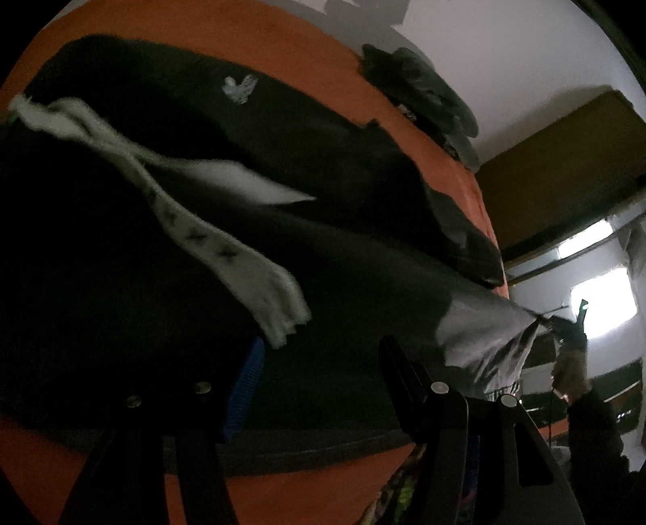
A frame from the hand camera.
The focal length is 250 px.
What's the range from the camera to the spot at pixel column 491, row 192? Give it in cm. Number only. 100.9
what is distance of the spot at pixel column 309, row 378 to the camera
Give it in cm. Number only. 16.5
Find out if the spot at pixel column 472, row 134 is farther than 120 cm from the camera no
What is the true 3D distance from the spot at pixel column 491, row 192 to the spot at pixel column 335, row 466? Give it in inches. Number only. 53.2
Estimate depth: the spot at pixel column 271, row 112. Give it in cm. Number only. 22.8
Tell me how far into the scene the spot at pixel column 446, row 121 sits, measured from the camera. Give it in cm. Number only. 56.3
